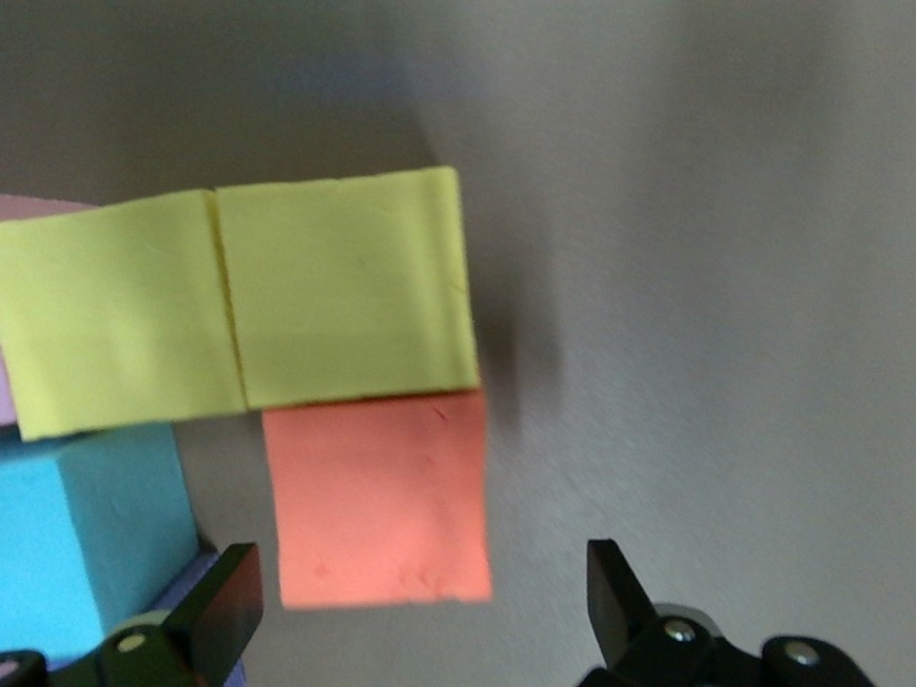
Input: Sliding the orange block near 377,478 away from the pink block near 15,206? Push it left or right, as the camera sees it?
Output: right
Input: Which way do you tap the light blue block near 96,521, right or left in this view, to close the gap between it and the orange block near 377,478?
Output: right
Input: If the photo were rotated a quarter turn clockwise, would the light blue block near 96,521 end up nearer the top or bottom?
Output: top
Input: If the pink block near 15,206 were slid straight up to the top edge of the photo, would it still be in the right half?
Output: no
